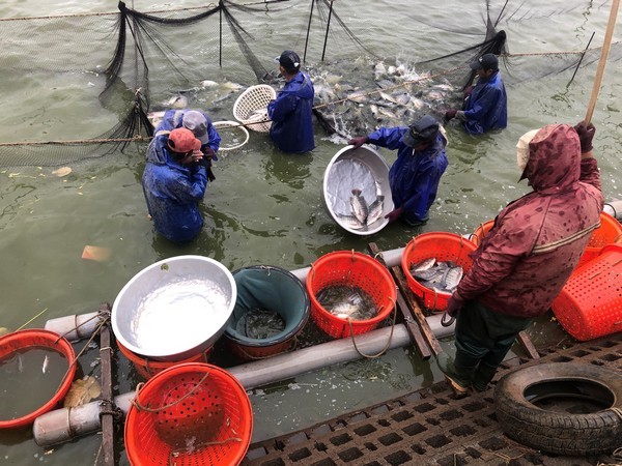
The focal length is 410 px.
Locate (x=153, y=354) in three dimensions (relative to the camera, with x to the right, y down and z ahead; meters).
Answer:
(-1.35, 1.04, 3.53)

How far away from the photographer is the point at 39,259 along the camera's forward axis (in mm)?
5422

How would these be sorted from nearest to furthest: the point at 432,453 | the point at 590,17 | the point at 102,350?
the point at 432,453 < the point at 102,350 < the point at 590,17

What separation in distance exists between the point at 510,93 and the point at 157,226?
27.6 ft

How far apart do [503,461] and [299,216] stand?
13.7 ft

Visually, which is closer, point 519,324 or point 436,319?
point 519,324

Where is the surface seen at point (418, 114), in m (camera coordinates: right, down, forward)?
(2.18, -2.42, 8.37)

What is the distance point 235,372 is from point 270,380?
0.37 meters

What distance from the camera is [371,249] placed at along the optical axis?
215 inches

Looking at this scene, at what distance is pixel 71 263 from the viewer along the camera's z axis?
5.41m

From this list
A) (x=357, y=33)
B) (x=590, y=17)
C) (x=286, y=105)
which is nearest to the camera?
(x=286, y=105)

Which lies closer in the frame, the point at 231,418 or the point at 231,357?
the point at 231,418

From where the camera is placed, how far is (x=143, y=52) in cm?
788

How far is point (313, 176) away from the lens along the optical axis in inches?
278

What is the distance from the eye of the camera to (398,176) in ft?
18.5

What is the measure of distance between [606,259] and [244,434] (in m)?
4.36

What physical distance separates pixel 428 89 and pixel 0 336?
342 inches

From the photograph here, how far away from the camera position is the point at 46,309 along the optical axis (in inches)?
193

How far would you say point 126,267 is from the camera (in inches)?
213

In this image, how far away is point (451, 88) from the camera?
30.1 ft

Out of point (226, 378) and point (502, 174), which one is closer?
point (226, 378)

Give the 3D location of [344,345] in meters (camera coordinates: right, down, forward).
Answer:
(0.37, 1.22, 4.46)

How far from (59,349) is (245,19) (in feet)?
29.8
